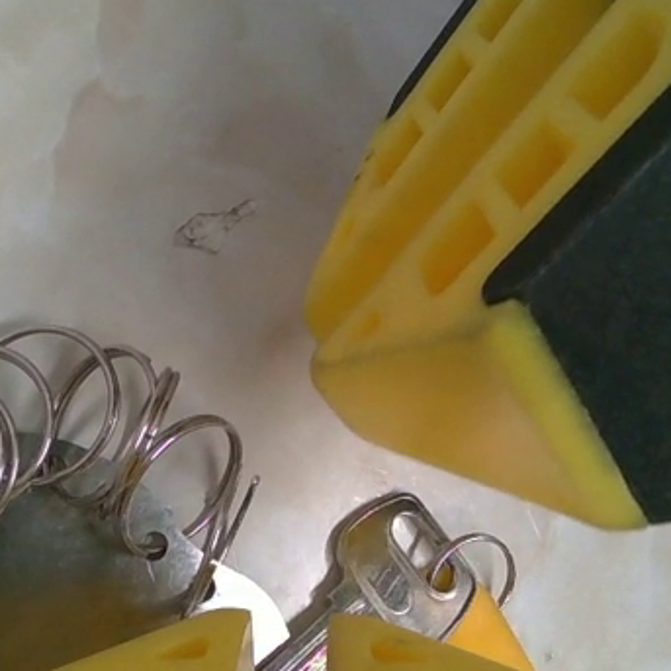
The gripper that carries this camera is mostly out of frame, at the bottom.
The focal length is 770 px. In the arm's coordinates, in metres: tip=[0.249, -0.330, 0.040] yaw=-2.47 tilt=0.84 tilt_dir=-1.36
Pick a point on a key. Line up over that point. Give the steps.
Key: at (349, 587)
Spot straight below the gripper: (215, 636)
Offset right in the image ~ 0.023 m
Offset up in the image ~ 0.008 m
Image right, in the arm's axes = (cos(yaw), sin(yaw)) = (cos(-2.47), sin(-2.47)) = (-0.783, -0.622)
Image up, in the arm's axes = (-sin(yaw), cos(yaw)) = (0.622, -0.783)
Move = offset right * image right + offset up * image up = 0.023 * (-0.783, -0.622) + 0.008 * (0.622, -0.783) = (-0.013, -0.021) m
New position = tip + move = (0.249, -0.330) + (-0.013, -0.021) = (0.236, -0.351) m
Length of the move = sqrt((-0.013)**2 + (-0.021)**2) = 0.025 m
Already lined up (within 0.02 m)? 0.025 >= 0.02, so no
